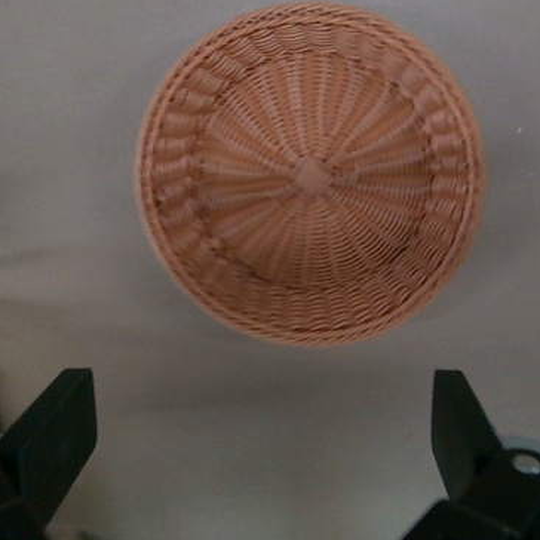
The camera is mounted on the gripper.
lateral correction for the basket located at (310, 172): Right by 0.014 metres.
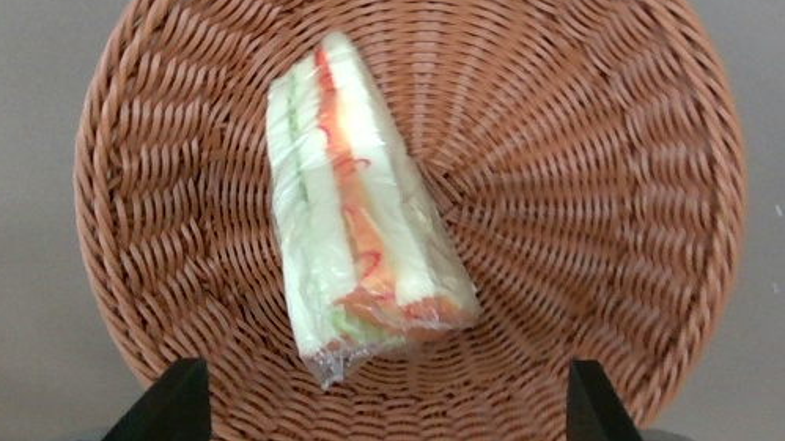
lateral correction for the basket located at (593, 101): Right by 0.089 metres.
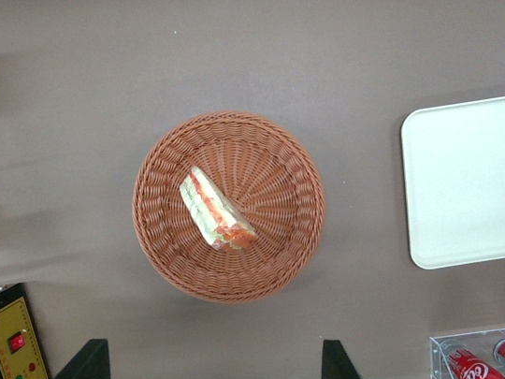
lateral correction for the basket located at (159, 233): Left by 0.123 metres.
